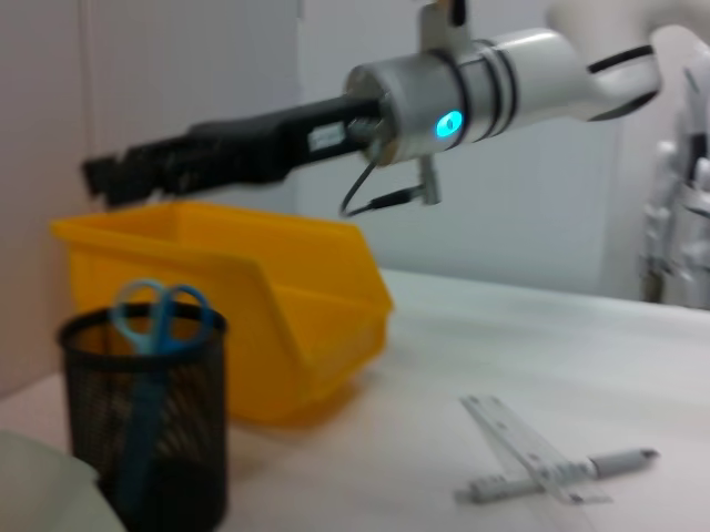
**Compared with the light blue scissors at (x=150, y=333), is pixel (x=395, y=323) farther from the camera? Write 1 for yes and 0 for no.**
1

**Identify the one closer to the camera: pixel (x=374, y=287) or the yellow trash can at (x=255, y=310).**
the yellow trash can at (x=255, y=310)

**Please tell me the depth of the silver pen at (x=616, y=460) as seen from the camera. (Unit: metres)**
roughly 0.423 m

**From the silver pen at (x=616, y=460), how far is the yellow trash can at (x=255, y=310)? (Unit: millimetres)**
roughly 243 mm

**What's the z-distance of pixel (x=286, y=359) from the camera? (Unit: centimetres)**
roughly 42.9 cm

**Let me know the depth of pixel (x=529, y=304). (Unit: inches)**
roughly 30.0 in

